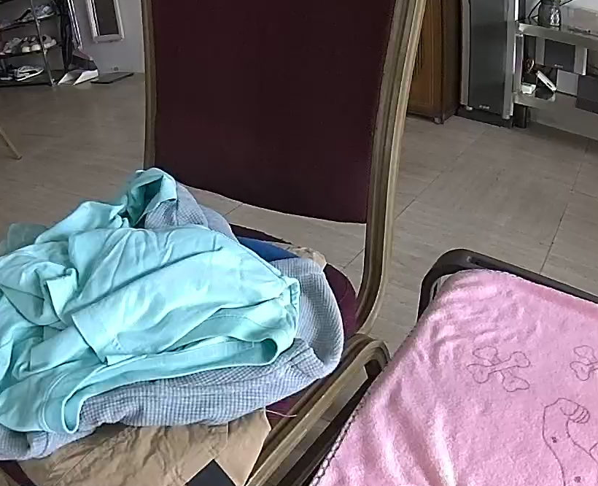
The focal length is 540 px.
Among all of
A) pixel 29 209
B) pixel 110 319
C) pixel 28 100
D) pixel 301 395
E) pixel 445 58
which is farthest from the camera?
pixel 28 100

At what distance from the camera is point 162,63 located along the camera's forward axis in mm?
655

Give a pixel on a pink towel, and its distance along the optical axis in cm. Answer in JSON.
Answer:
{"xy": [573, 429], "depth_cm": 45.1}

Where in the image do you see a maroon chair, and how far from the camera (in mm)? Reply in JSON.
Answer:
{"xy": [273, 41], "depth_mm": 570}

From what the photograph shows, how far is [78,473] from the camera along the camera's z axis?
12.78 inches

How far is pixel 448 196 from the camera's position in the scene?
5.571 feet

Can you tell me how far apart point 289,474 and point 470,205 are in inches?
54.20

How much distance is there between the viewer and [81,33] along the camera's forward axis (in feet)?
11.650

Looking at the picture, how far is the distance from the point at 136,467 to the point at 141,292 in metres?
0.127

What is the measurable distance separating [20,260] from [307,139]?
319mm

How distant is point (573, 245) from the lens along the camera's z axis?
1.461 metres

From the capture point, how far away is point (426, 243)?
1453mm

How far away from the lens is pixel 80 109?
2.878 meters

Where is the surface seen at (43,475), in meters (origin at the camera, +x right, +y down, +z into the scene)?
(-0.182, 0.162, 0.329)

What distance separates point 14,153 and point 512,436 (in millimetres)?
2458

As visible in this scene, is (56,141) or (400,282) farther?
(56,141)

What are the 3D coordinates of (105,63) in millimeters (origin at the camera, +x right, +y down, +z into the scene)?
(-1322, -1351, 3594)

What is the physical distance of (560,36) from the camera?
6.323ft

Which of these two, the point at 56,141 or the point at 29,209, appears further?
the point at 56,141

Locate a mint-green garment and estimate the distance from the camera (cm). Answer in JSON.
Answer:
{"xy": [135, 310], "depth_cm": 38.1}
